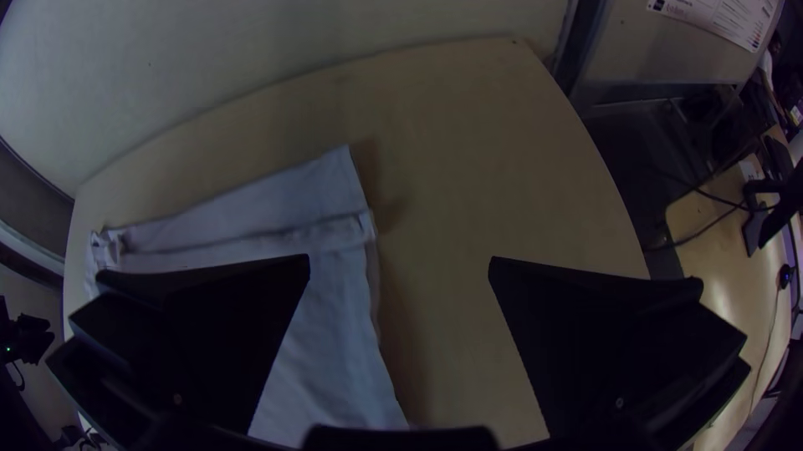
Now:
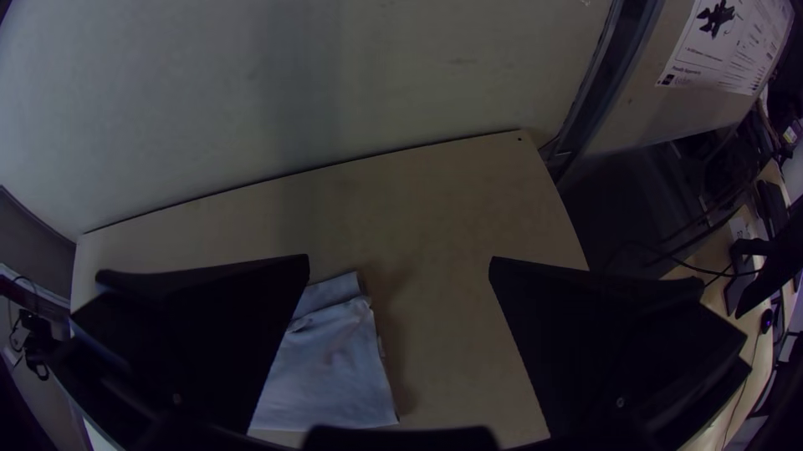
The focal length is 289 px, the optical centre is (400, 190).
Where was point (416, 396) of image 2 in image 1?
[418, 288]
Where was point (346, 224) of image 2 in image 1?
[342, 111]
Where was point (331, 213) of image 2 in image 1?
[327, 104]
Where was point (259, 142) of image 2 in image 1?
[260, 47]
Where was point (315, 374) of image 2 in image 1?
hidden
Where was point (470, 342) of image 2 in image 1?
[478, 219]
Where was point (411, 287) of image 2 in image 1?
[410, 162]
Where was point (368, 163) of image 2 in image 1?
[365, 63]
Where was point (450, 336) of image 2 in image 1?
[455, 212]
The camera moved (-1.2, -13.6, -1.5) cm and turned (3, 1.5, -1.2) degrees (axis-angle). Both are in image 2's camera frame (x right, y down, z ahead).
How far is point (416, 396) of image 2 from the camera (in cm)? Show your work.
Same point in image 1: (418, 288)
Lens distortion: too large to triangulate
Depth by eye ≈ 27.8 cm
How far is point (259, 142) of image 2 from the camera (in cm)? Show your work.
Same point in image 1: (260, 47)
Lens distortion: too large to triangulate
Depth by eye ≈ 39.2 cm
